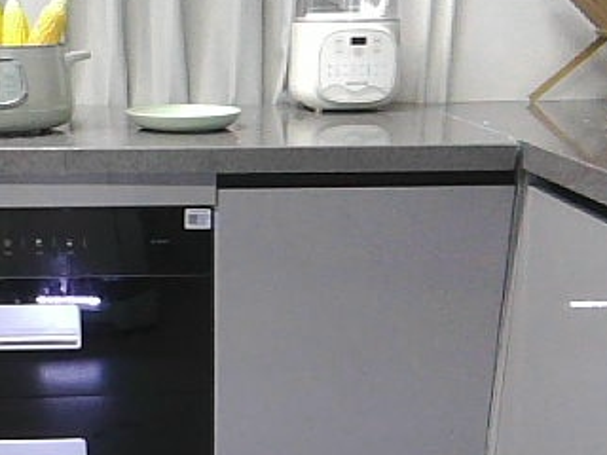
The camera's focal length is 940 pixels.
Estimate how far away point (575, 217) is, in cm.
125.1
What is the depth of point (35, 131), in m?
1.519
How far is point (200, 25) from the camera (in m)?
1.963
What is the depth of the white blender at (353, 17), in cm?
176.7
